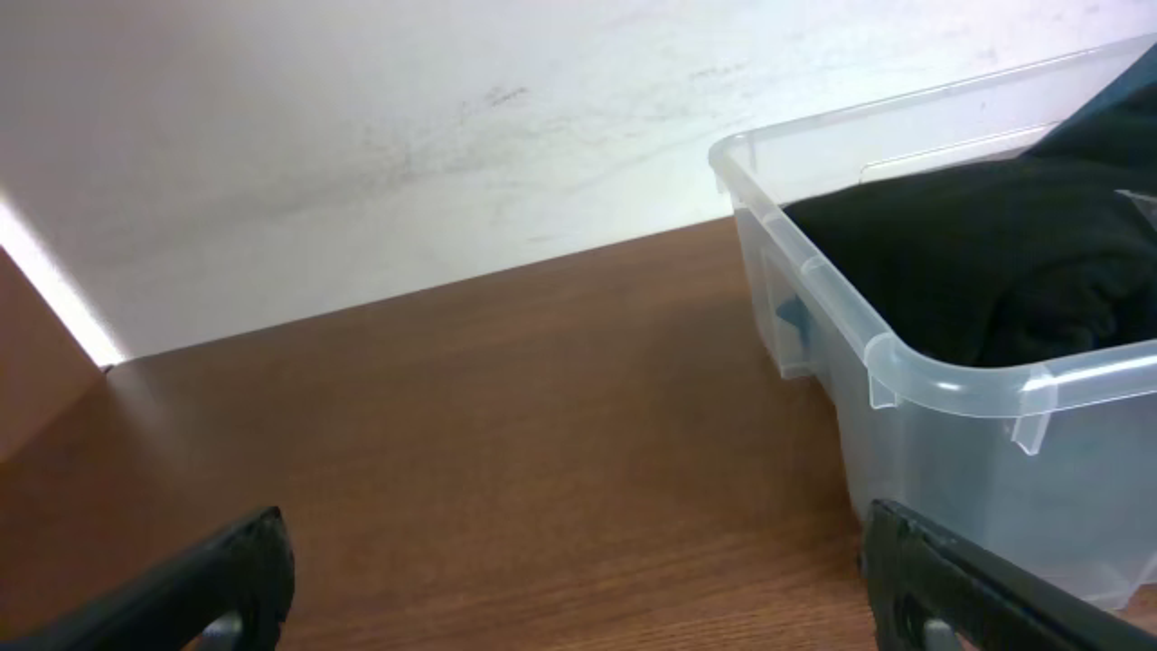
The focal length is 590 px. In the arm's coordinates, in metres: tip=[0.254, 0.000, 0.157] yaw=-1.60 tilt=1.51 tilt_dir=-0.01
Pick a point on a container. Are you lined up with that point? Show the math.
Container: pixel (1009, 449)
Going straight down, the gripper lands: below the picture
Gap right in the picture ~ 0.112 m
Gap up in the picture ~ 0.063 m
Picture right, in the arm's axes = (cos(yaw), sin(yaw)) = (cos(-1.60), sin(-1.60)) = (-0.029, -1.000)
Picture up, in the arm's axes = (-sin(yaw), cos(yaw)) = (1.000, -0.029)
Move = gap right * picture right + gap up * picture up = 0.112 * (-0.029, -1.000) + 0.063 * (1.000, -0.029) = (0.060, -0.114) m
Goal = tip + move = (0.254, 0.000) + (0.060, -0.114) = (0.314, -0.114) m
Distance to move = sqrt(0.060**2 + (-0.114)**2) = 0.129 m
Lined up (within 0.02 m)? 0.129 >= 0.02, so no
